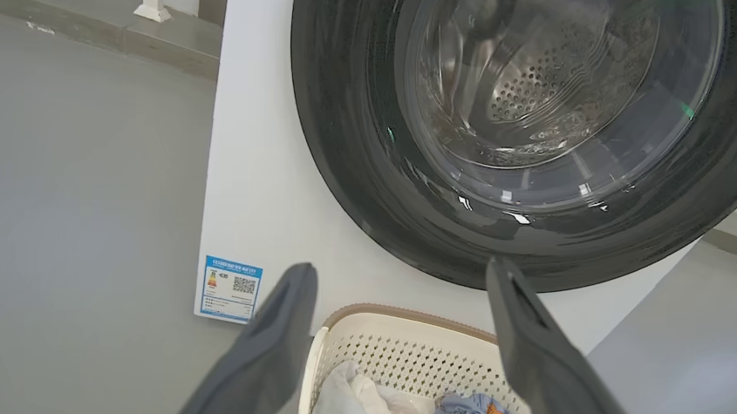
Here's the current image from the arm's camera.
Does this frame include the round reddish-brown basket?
Nope.

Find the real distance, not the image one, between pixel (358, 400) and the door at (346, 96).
35.0 cm

